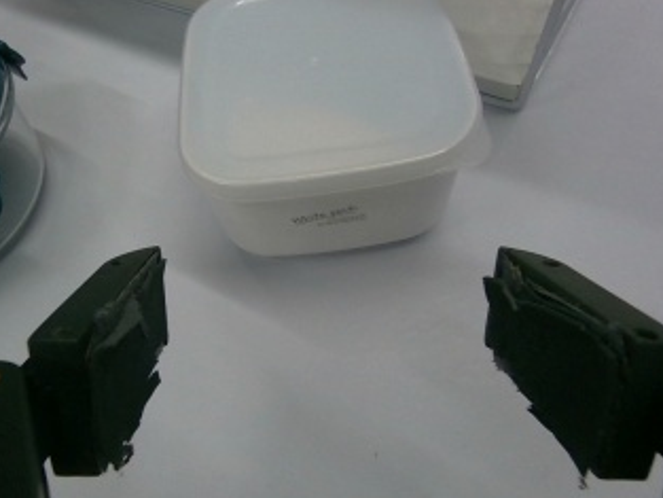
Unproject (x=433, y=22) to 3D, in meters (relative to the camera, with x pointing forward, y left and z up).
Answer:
(0.192, -0.041, 0.093)

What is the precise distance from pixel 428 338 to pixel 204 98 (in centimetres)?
13.1

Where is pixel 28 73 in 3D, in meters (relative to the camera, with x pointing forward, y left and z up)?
(0.297, 0.209, 0.122)

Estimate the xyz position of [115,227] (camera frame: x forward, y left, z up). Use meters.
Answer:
(0.228, 0.112, 0.011)

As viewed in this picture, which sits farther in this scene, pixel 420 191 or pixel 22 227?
pixel 22 227

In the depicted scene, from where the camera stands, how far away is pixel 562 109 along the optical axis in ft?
0.81

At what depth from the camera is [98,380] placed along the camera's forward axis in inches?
2.58

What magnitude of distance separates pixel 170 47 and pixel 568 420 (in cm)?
31.0

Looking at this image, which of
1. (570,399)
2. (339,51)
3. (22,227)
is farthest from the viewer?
(22,227)

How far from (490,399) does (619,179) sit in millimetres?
123

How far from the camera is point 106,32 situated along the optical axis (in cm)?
31.2

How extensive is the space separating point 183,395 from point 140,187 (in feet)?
0.39

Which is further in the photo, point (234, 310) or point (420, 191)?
point (234, 310)

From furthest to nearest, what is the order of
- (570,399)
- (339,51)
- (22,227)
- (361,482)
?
1. (22,227)
2. (339,51)
3. (361,482)
4. (570,399)

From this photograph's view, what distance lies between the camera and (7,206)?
225 mm

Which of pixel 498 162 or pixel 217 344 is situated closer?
pixel 217 344

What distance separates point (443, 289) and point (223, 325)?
96 mm

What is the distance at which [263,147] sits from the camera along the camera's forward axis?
0.534 ft

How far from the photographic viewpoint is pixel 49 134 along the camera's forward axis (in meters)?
0.27

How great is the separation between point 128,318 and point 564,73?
264mm

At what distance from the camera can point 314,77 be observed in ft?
0.59

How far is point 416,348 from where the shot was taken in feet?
0.62

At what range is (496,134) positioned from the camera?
0.790 ft
